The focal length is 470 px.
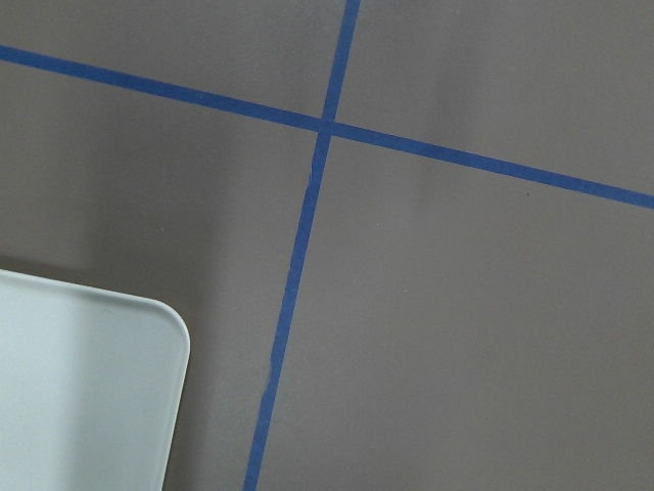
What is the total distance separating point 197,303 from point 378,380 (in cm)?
15.3

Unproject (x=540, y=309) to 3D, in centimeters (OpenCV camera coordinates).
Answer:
(17.2, 5.3, 38.0)

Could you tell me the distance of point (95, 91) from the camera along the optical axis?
0.34 m

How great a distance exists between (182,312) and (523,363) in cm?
27.4

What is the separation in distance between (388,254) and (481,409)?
149mm

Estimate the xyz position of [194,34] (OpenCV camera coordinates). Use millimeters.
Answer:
(-96, -151, 340)

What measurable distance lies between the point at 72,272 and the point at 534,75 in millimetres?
380

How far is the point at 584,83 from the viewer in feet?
1.21

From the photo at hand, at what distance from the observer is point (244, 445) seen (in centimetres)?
36.7

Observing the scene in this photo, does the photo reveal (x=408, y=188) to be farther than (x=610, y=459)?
No

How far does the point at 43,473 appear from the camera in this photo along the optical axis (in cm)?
35.2

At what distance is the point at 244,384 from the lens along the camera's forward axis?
0.36 metres

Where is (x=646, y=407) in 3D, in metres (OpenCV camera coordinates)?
(0.269, 0.138, 0.395)

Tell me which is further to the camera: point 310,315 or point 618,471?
point 618,471

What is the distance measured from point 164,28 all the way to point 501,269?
0.31 m

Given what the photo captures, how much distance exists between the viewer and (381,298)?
36.8 cm

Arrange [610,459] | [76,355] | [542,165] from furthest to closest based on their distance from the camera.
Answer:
[610,459]
[542,165]
[76,355]

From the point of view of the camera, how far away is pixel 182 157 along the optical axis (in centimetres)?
34.6

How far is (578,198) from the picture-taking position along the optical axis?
0.38 metres

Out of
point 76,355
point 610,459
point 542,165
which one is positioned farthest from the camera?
point 610,459

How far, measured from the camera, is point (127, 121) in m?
0.34

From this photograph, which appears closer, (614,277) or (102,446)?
(102,446)

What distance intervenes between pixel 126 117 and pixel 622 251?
1.313 feet
